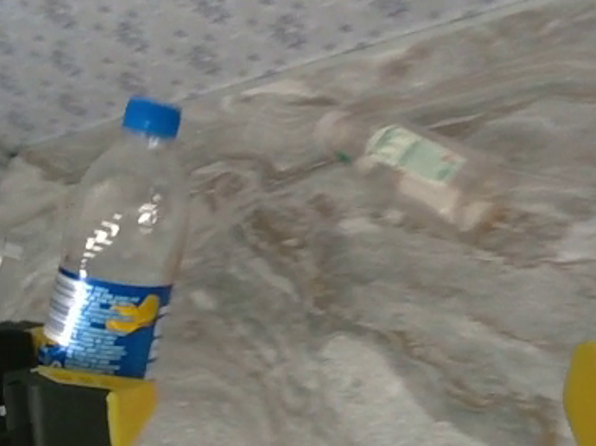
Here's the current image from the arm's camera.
**Question:** If the gripper shifted slightly right, as seen from its camera, would its distance to the blue-capped bottle seen at x=127, y=216 become larger or smaller?
**Answer:** Larger

**Question:** Gripper's trailing side when heading for the blue-capped bottle seen at x=127, y=216, camera view: left or right?
**Answer:** Right

